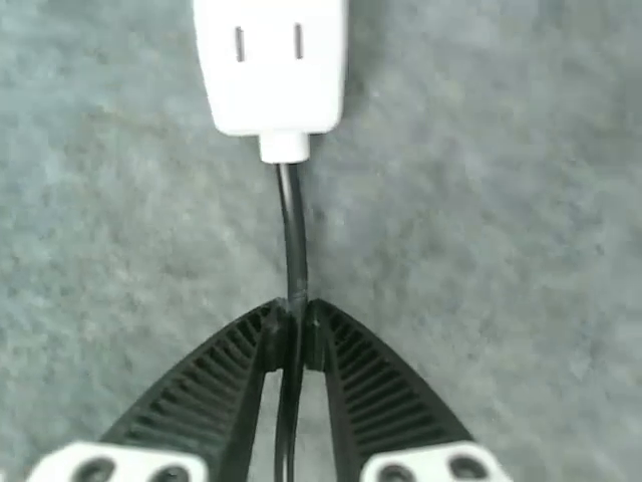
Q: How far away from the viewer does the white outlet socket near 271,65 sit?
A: 3.6 inches
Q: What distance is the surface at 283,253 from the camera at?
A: 4.9 inches
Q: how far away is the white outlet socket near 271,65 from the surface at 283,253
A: 2.0 inches
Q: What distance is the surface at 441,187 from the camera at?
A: 4.6 inches
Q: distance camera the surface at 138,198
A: 4.8 inches
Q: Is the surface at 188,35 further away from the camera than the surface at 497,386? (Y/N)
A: N
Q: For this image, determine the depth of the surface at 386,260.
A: 4.8 inches
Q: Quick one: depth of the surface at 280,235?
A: 4.8 inches
